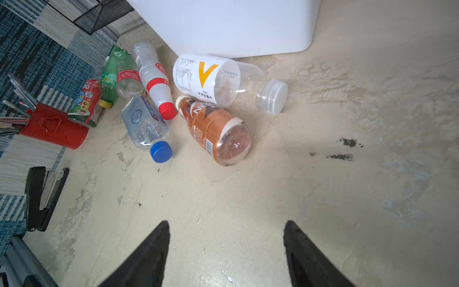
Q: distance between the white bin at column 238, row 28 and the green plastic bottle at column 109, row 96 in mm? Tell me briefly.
The distance is about 413 mm.
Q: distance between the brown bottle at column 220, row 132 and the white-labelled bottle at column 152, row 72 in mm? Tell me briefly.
The distance is about 243 mm.
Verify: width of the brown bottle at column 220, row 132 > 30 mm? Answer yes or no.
yes
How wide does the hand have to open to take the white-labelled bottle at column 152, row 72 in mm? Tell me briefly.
51 mm or so.
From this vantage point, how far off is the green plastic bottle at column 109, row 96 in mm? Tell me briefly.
About 456 mm.
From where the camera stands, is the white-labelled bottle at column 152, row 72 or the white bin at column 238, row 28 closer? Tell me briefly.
The white bin, I think.
